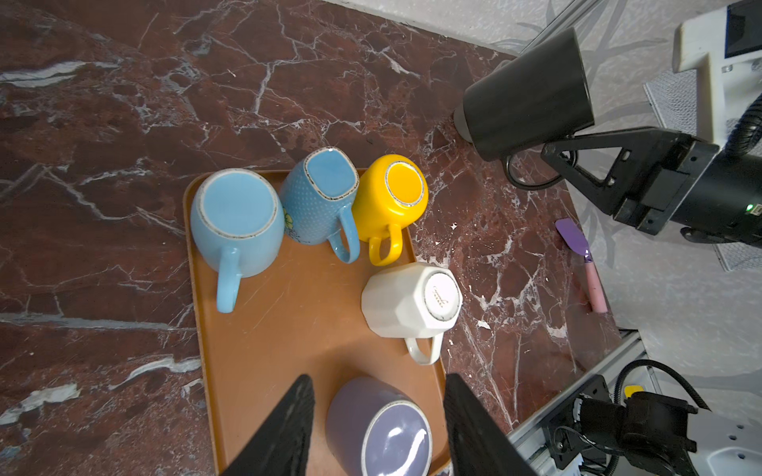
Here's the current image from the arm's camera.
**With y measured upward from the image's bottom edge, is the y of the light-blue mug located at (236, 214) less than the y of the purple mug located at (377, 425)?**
No.

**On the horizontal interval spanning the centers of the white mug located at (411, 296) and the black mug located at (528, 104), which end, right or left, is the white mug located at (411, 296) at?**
Left.

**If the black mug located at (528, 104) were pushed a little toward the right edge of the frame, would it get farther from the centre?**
Yes.

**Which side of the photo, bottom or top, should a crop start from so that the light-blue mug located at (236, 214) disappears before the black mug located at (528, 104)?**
Bottom.

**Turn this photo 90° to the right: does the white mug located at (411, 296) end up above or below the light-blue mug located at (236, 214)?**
Below.

